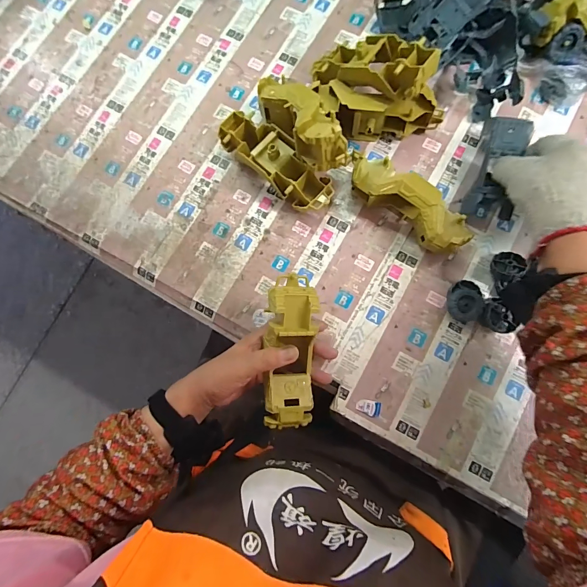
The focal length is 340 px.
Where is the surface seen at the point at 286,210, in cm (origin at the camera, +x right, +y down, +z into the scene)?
(-0.9, -11.4, 46.1)

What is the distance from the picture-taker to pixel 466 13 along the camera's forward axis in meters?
0.457

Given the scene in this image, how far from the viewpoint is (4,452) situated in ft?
4.054

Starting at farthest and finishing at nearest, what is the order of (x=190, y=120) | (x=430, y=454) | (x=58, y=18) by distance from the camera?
1. (x=58, y=18)
2. (x=190, y=120)
3. (x=430, y=454)

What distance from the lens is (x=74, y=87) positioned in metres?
0.528

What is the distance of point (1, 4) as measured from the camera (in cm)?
56.5

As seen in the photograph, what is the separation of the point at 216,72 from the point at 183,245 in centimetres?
27.4

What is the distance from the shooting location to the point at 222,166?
18.97 inches

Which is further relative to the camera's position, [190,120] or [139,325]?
[139,325]

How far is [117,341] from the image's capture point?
1.261 metres

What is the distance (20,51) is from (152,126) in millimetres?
275

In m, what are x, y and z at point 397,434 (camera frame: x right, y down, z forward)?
(0.127, 0.173, 0.412)

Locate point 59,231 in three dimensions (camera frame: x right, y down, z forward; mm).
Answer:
(-339, -89, 489)

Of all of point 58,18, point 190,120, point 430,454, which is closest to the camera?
point 430,454

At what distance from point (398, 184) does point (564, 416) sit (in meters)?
0.279

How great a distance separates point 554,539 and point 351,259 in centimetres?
31.9

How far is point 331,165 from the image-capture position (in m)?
0.402

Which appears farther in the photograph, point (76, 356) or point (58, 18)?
point (76, 356)

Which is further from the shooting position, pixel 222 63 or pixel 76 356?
pixel 76 356

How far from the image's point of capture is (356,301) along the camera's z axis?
1.428 feet

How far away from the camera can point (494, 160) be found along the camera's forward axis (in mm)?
408

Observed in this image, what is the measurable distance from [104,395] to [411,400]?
127.0 cm

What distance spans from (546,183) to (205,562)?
43.3 centimetres
